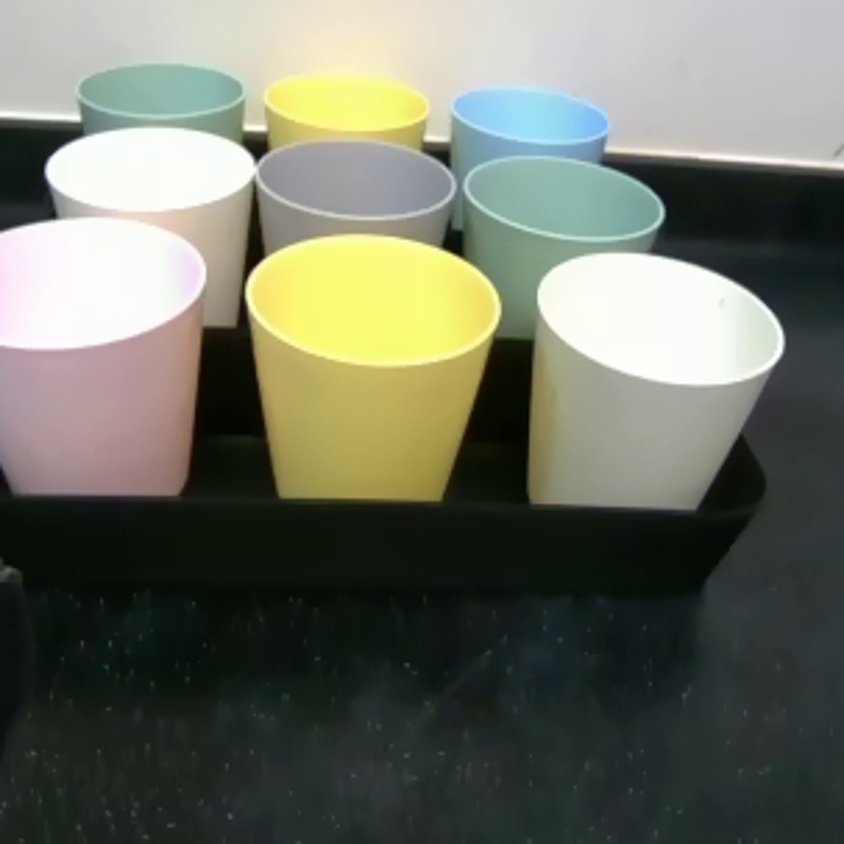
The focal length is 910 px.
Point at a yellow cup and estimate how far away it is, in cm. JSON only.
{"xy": [377, 310], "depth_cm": 30.0}
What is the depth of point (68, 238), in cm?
28.3
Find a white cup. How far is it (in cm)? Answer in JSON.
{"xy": [655, 335], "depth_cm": 30.6}
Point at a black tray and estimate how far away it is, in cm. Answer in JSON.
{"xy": [227, 536], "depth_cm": 26.6}
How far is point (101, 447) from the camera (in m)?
0.257
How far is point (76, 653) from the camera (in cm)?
26.0
